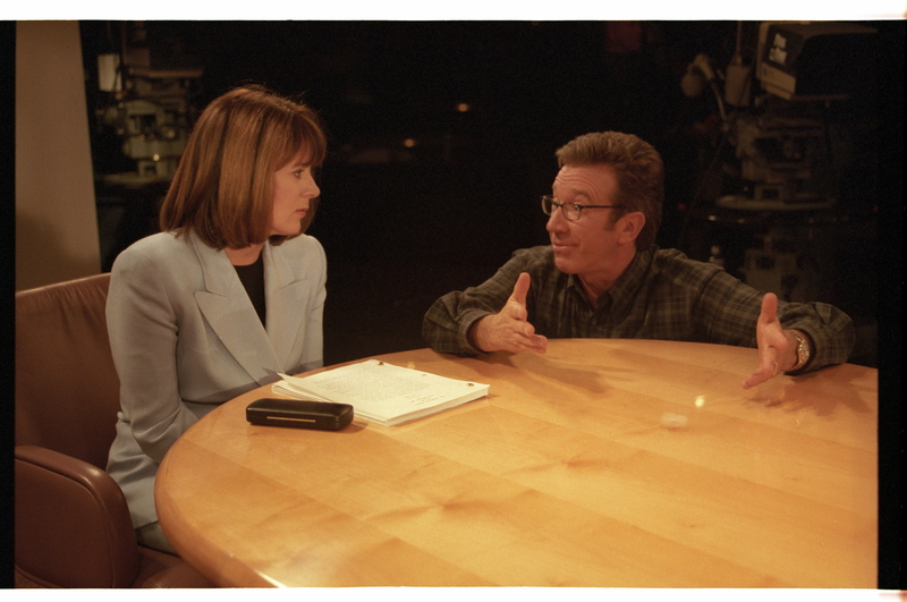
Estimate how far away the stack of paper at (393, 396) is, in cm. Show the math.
Endpoints: (272, 389), (489, 387)
Actual size ≈ 39.3 cm
Size in the image = √((489 − 272)² + (389 − 387)²) = 217 px
Focal length ≈ 710 px
Distance = focal length × actual size ÷ size in the image = 710 × 39.3 ÷ 217 = 128.6 cm
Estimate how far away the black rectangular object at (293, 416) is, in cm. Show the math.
Endpoints: (245, 410), (353, 419)
Actual size ≈ 17.4 cm
Size in the image = √((353 − 245)² + (419 − 410)²) = 108 px
Distance = focal length × actual size ÷ size in the image = 710 × 17.4 ÷ 108 = 114.4 cm
